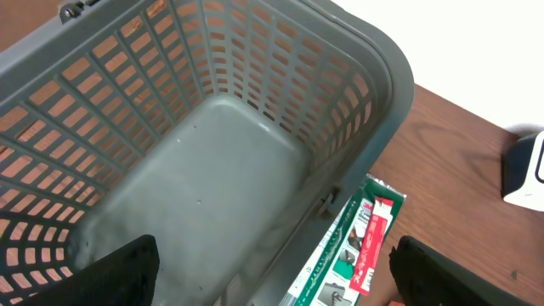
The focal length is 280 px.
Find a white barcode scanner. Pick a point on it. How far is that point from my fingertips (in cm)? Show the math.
Where the fingertips would meet: at (271, 251), depth ~ 9.5 cm
White barcode scanner: at (524, 167), depth ~ 46.6 cm
Forward = object depth - fingertip depth = 46.6 - 9.5 = 37.1 cm
Right of the fingertips ~ 42.8 cm
Down from the fingertips ~ -1.1 cm
Straight-line distance = sqrt(forward**2 + right**2 + down**2) = sqrt(37.1**2 + 42.8**2 + (-1.1)**2) = 56.7 cm
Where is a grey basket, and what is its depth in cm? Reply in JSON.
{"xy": [205, 114], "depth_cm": 49.6}
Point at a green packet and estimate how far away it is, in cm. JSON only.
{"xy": [320, 287], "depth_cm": 41.6}
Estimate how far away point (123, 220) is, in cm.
42.4
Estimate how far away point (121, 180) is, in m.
0.430
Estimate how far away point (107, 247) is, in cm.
40.9
